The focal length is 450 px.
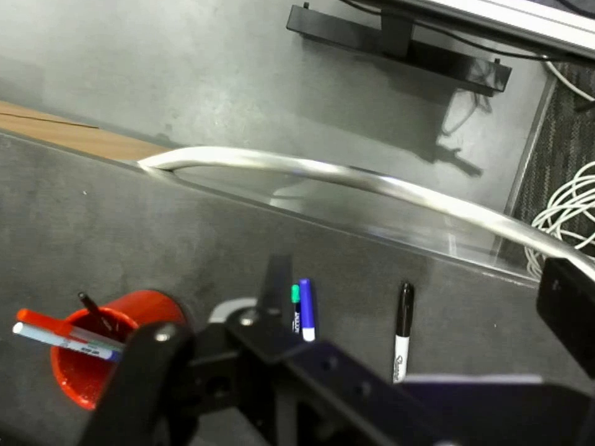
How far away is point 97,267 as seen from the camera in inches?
18.57

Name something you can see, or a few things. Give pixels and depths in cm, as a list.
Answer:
- black-capped marker [403, 332]: 40.7 cm
- thin black pen [92, 309]: 39.2 cm

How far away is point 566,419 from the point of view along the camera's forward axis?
8.0 cm

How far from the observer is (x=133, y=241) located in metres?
0.46

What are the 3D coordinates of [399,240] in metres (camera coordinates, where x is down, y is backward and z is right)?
(0.017, -0.423, 0.097)

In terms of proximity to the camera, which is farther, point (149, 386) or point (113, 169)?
point (113, 169)

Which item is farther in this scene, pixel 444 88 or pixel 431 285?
pixel 444 88

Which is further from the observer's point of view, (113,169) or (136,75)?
(136,75)

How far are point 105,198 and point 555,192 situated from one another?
1114 mm

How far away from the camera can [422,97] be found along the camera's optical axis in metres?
1.20

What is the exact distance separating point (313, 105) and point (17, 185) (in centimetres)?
89.3

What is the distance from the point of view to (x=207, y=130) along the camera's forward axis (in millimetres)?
1328

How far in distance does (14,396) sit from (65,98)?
1.12 meters

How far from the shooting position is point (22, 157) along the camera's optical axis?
1.566ft

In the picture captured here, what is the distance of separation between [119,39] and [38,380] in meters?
1.11

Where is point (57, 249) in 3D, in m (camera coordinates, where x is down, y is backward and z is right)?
(0.027, -0.479, -0.240)

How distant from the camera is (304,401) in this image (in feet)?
0.29

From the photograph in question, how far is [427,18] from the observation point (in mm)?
482
